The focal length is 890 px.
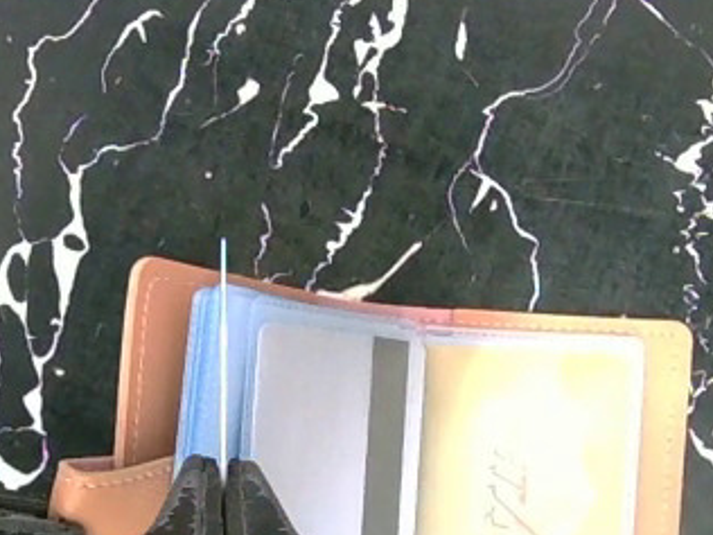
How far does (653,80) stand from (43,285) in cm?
17.5

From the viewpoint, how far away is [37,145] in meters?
0.256

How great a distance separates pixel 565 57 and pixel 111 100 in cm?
12.6

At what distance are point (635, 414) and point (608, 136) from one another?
0.073 metres

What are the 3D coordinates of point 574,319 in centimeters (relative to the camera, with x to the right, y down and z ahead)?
(5.6, 1.4, 23.9)

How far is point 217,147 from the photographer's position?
0.253 m

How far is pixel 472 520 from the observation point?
225 millimetres

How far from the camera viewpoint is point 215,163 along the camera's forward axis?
252 mm

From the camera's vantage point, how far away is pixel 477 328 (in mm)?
237

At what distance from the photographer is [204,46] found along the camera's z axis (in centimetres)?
25.8

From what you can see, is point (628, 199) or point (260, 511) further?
point (628, 199)

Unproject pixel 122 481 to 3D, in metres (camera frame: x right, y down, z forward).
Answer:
(-0.046, 0.042, 0.168)

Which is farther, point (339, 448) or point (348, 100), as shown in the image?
point (348, 100)

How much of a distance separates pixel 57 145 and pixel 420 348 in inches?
4.76

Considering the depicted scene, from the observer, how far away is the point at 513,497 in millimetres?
227

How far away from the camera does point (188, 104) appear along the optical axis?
255mm

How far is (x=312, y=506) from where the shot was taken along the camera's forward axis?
0.668 ft

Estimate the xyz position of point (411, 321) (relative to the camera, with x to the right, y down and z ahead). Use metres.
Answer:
(0.014, 0.014, 0.234)

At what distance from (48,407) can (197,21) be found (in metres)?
0.119

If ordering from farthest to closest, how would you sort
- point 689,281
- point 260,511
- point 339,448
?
point 689,281 > point 339,448 > point 260,511

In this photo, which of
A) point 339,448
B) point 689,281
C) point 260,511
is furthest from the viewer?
point 689,281

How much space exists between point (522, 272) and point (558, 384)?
3.1 cm

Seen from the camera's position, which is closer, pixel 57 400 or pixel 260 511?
pixel 260 511
